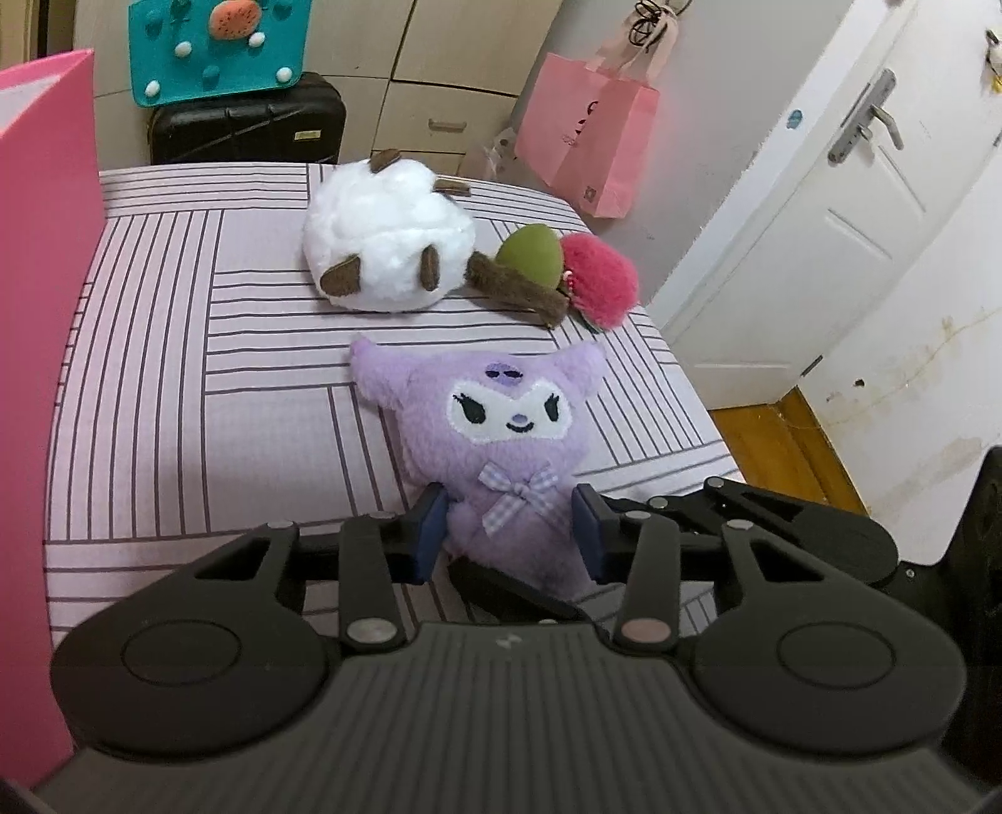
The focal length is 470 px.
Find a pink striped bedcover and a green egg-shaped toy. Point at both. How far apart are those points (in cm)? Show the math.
Pink striped bedcover: pixel (188, 376), depth ≈ 16.0 cm
Green egg-shaped toy: pixel (530, 257), depth ≈ 23.6 cm
Difference in the image plane ≈ 15.6 cm
Depth difference = 23.6 - 16.0 = 7.6 cm
Distance = √(difference in the image plane² + depth difference²) = √(15.6² + 7.6²) = 17.4 cm
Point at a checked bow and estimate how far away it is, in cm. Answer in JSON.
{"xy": [521, 491], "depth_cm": 14.5}
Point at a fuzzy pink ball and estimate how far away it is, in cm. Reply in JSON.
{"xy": [602, 282], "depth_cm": 25.6}
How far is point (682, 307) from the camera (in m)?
0.82
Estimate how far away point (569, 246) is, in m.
0.26
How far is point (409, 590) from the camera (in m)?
0.15
